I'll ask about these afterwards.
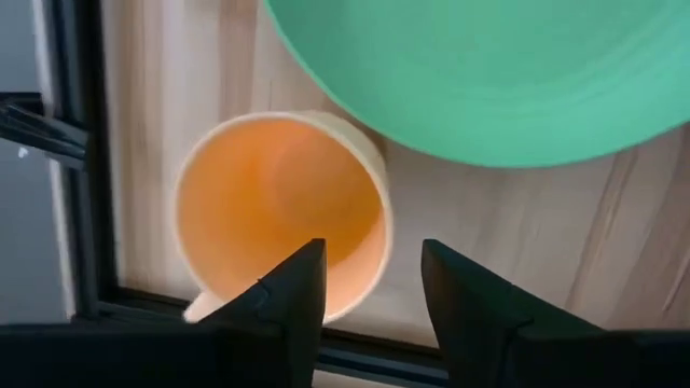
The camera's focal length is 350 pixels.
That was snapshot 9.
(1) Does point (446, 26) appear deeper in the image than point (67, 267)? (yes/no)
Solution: no
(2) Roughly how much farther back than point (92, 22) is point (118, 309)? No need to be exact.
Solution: 4 cm
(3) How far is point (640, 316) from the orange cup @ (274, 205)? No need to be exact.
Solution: 23 cm
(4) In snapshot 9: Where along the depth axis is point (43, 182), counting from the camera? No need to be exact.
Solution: 23 cm
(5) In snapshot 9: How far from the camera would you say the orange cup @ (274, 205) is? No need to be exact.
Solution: 21 cm
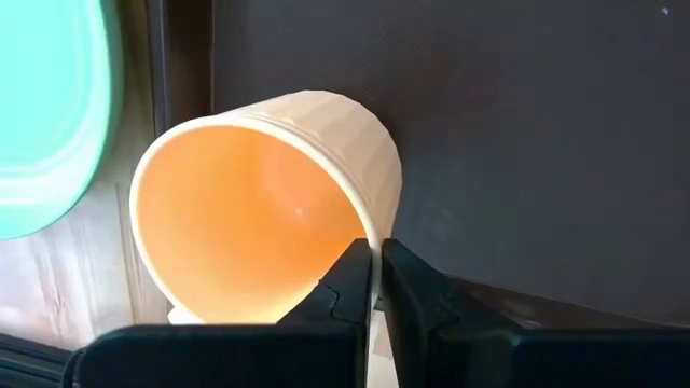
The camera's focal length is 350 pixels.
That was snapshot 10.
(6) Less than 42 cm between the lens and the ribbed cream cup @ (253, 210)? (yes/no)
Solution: yes
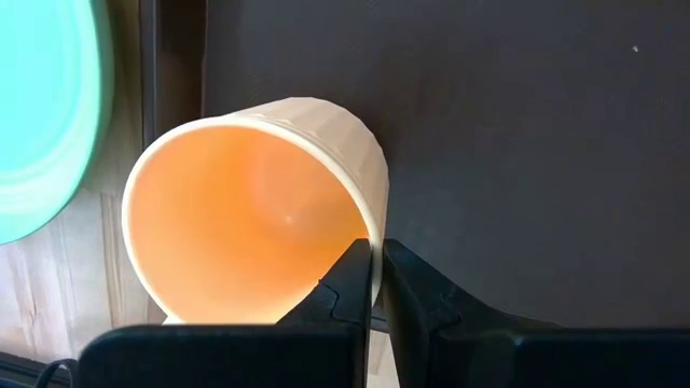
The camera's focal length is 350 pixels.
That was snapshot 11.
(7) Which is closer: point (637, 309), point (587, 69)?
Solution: point (587, 69)
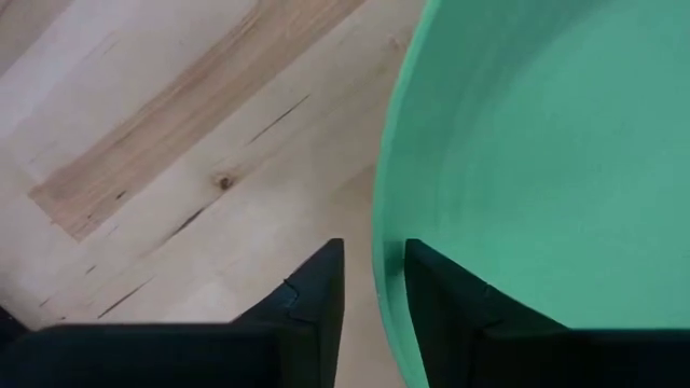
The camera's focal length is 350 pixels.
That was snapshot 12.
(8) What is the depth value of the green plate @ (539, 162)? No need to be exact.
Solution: 12 cm
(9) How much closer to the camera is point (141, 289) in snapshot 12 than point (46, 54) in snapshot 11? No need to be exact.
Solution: 5 cm
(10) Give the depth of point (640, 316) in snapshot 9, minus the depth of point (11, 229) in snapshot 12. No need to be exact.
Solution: 7 cm
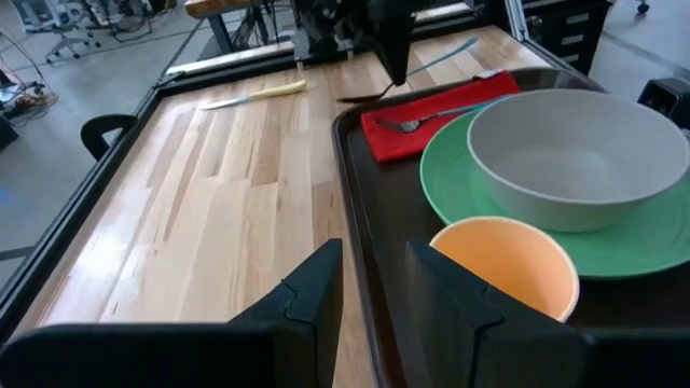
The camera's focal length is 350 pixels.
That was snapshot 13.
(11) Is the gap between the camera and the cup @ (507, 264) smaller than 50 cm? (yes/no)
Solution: yes
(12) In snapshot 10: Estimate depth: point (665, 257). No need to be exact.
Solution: 18 cm
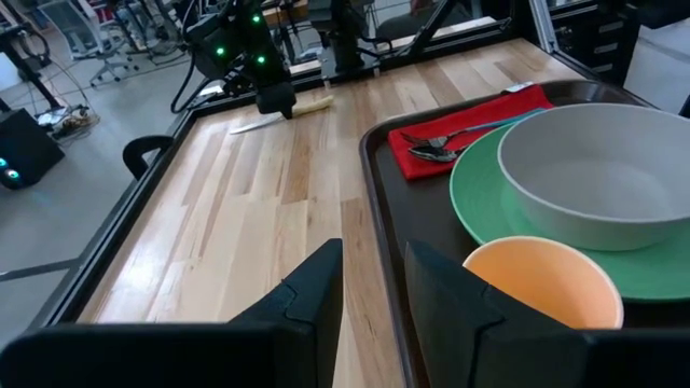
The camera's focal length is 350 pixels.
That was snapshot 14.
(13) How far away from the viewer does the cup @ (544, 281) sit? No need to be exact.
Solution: 24 cm
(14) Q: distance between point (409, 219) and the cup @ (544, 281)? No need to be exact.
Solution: 18 cm
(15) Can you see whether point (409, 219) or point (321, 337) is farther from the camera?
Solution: point (409, 219)
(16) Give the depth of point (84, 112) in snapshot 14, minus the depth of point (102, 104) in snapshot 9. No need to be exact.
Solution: 341 cm
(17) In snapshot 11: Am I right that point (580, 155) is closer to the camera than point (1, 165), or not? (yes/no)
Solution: yes
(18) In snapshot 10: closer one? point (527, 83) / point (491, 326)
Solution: point (491, 326)
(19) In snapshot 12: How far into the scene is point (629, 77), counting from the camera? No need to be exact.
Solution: 11 cm
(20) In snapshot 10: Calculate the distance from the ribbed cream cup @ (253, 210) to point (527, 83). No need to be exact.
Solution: 14 cm
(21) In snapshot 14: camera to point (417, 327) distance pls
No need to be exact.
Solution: 9 cm
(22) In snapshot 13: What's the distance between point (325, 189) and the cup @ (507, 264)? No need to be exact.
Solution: 25 cm
